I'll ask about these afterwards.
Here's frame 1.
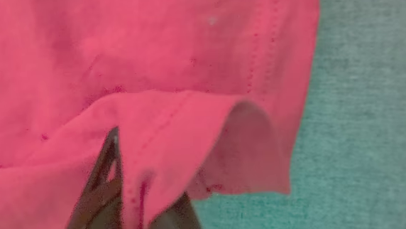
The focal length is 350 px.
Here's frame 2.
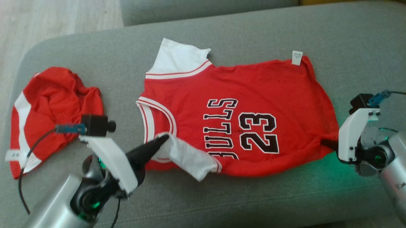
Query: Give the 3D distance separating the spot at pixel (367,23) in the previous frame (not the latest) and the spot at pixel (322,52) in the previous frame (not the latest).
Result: 14 millimeters
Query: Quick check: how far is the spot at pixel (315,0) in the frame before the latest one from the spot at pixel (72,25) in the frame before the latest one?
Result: 81 millimeters
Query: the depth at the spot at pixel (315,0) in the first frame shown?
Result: 116 millimeters
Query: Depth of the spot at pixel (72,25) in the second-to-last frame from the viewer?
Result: 121 millimeters
